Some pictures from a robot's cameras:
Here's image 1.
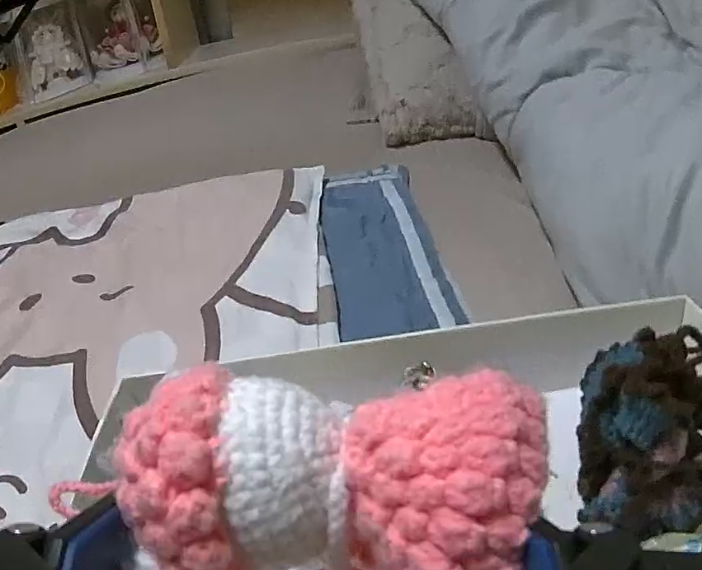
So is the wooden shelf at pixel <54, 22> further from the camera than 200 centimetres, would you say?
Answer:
no
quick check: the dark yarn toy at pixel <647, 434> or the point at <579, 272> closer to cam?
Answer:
dark yarn toy at pixel <647, 434>
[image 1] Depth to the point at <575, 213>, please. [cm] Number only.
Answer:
41.9
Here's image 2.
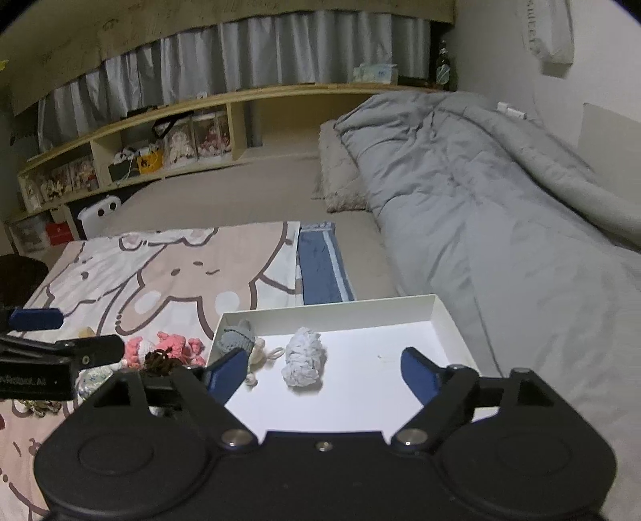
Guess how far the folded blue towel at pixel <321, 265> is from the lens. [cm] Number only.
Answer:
56.9
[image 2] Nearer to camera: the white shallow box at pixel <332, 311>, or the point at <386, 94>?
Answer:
white shallow box at pixel <332, 311>
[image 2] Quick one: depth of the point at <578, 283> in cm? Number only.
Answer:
27.5
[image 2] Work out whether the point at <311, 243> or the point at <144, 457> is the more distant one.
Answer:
point at <311, 243>
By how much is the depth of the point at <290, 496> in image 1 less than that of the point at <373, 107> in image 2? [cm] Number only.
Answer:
63.2
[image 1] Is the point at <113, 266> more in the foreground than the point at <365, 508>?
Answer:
no
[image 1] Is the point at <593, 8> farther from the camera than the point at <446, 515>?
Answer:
yes
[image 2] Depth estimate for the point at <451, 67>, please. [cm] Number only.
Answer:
106.2
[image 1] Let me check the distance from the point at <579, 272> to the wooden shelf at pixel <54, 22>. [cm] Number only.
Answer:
114.2
